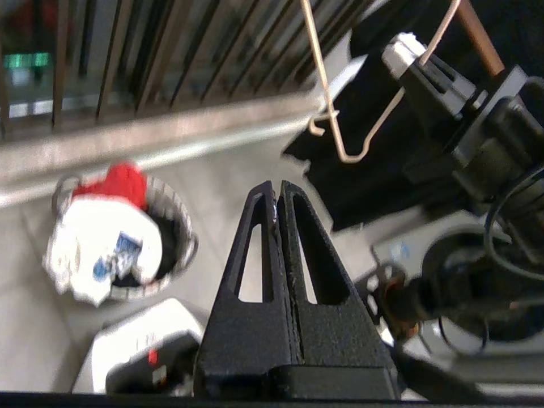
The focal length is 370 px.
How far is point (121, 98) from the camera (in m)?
1.192
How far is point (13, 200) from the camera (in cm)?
118.5
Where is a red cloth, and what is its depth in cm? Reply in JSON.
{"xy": [125, 182], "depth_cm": 107.8}
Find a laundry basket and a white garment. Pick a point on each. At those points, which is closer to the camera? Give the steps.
Laundry basket: at (165, 205), depth ≈ 119.0 cm
White garment: at (100, 220), depth ≈ 95.2 cm
Comparison: 95.2 < 119.0
Closer: white garment
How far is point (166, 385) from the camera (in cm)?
104.9
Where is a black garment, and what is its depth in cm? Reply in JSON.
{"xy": [364, 188], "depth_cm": 100.0}
